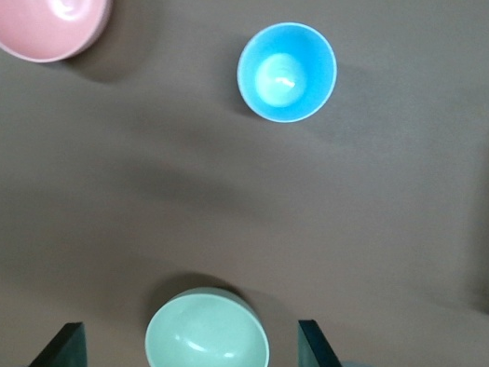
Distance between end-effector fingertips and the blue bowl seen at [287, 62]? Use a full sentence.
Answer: From the fingertips, the distance to the blue bowl seen at [287, 62] comes to 27.9 cm.
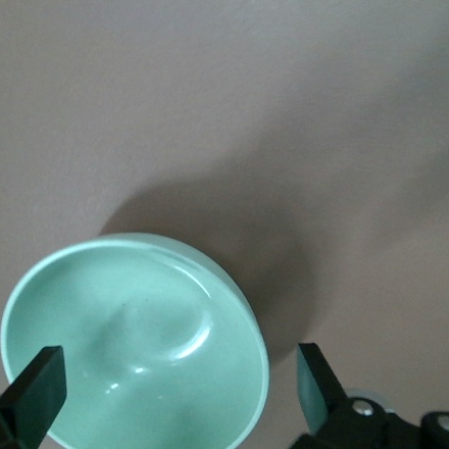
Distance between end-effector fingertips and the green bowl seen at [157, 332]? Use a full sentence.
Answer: From the fingertips, the distance to the green bowl comes to 6.7 cm.
